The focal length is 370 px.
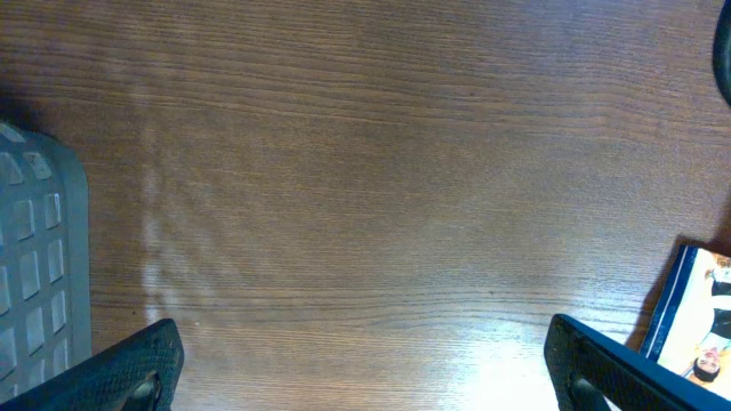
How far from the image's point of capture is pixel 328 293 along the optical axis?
308 millimetres

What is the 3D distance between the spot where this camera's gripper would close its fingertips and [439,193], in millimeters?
211

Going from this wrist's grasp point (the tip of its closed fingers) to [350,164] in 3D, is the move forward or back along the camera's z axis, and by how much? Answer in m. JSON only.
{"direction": "forward", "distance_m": 0.190}

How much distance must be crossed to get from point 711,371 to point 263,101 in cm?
44.8

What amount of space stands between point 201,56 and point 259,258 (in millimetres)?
157

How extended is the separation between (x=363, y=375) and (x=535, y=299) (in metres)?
0.16

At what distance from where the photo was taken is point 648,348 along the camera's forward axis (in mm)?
325

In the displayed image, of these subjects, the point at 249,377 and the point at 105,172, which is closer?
the point at 105,172

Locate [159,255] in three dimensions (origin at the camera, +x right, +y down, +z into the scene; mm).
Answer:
(-166, 39, 296)

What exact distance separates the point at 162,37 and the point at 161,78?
2.8cm

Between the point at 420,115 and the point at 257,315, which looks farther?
the point at 257,315

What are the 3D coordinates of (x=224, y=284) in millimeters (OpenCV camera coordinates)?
(-116, 64, 303)

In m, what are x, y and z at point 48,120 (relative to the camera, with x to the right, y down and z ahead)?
(-0.235, -0.063, 0.271)

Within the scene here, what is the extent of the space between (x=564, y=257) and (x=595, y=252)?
0.03m

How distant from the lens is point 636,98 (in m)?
0.28

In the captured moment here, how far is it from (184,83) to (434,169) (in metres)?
0.20

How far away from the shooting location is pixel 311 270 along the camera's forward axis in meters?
0.30

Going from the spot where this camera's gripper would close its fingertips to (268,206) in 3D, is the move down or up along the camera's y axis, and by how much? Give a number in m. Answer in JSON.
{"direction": "up", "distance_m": 0.034}

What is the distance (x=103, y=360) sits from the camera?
7.0cm

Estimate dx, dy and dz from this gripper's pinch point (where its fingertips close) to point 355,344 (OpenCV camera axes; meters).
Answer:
(-0.008, 0.085, 0.223)

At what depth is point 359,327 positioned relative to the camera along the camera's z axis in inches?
12.40

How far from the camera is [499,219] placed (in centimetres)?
29.9

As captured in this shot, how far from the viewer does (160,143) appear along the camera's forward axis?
277mm

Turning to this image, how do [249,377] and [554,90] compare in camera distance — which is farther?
[249,377]

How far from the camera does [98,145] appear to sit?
0.28 meters
